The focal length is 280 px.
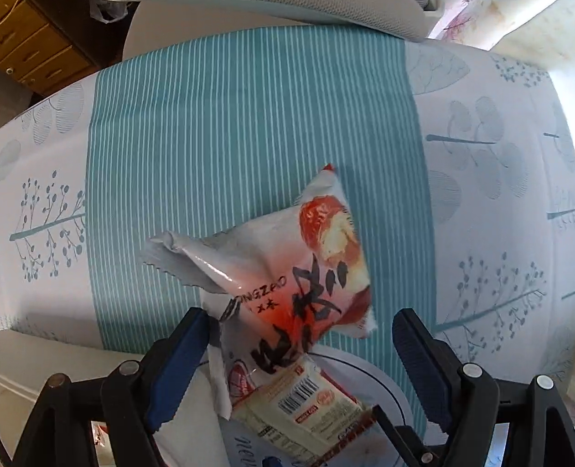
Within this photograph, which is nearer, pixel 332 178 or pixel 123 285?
pixel 332 178

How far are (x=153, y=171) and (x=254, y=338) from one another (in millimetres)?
124

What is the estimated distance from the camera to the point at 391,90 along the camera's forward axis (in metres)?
0.164

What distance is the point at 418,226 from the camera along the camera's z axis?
0.164 m

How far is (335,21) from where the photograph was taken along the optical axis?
0.155m

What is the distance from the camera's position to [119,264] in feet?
0.526

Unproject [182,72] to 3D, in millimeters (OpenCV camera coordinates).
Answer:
(-73, -111, 161)

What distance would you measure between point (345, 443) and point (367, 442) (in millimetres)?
31

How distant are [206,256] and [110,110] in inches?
6.10

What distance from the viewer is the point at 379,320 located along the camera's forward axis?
0.536ft

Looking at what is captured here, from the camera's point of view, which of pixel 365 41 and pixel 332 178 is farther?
pixel 365 41

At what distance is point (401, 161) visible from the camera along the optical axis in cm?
16.4

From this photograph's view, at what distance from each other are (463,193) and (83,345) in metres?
0.299

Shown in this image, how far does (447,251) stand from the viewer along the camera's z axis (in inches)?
6.49

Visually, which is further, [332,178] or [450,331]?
[450,331]

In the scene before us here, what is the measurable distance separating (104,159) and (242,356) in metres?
0.159

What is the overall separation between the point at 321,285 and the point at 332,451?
0.133 m

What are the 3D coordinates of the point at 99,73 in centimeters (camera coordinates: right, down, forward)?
(-15.1, -12.8, 15.9)

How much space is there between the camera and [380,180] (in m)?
0.164

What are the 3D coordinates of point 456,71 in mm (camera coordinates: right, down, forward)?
(131, -129, 164)

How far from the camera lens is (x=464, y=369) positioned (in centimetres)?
6.6
